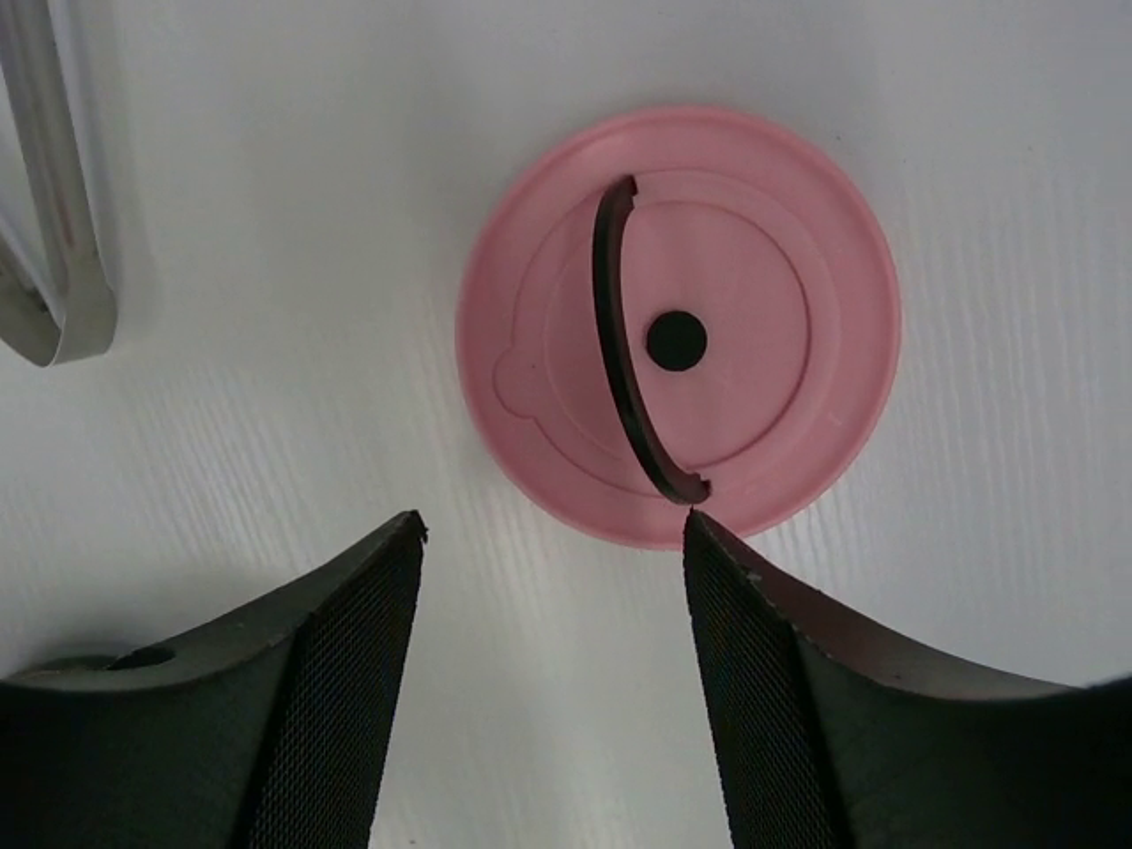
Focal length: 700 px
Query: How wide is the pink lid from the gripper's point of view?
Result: Around 12.6 centimeters, I'd say.
